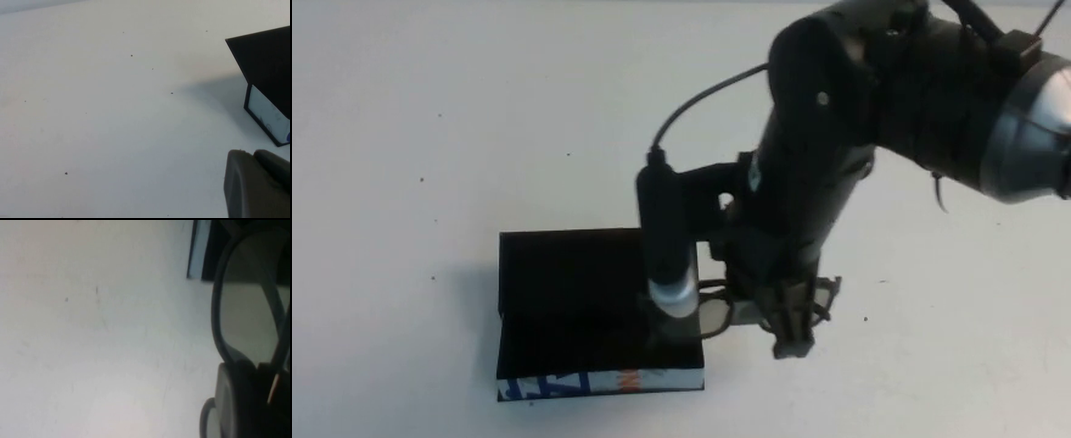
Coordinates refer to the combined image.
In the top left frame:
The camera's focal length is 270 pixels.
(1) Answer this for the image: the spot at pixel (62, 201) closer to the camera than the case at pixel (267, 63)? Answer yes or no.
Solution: Yes
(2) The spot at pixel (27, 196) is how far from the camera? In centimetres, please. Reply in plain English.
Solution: The range from the camera to the spot at pixel (27, 196) is 25.1 cm.
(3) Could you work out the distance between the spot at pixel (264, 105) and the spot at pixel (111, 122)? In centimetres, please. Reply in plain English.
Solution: The actual distance between the spot at pixel (264, 105) and the spot at pixel (111, 122) is close to 16.3 cm.
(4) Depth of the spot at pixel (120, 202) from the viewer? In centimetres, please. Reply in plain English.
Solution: The distance from the camera to the spot at pixel (120, 202) is 24.0 cm.
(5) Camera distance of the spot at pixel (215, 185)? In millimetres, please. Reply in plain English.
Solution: Measured from the camera, the spot at pixel (215, 185) is 244 mm away.
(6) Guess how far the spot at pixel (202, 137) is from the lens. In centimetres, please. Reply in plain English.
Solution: From the viewpoint of this photo, the spot at pixel (202, 137) is 28.8 cm away.
